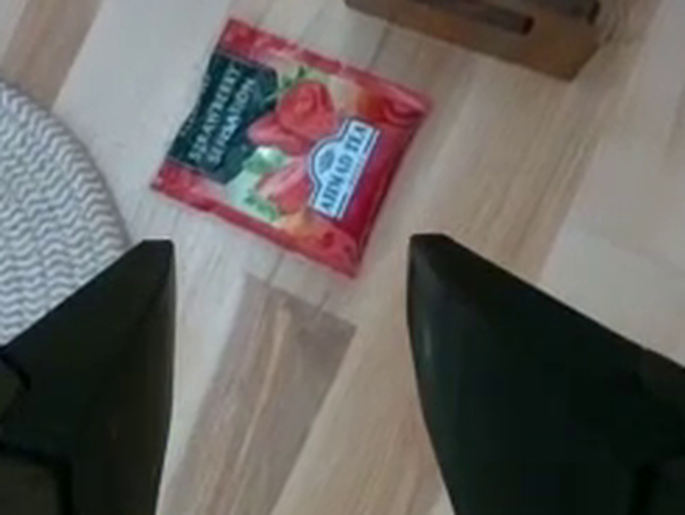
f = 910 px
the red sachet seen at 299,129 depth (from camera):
12.0 in
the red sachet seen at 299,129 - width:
2.8 in
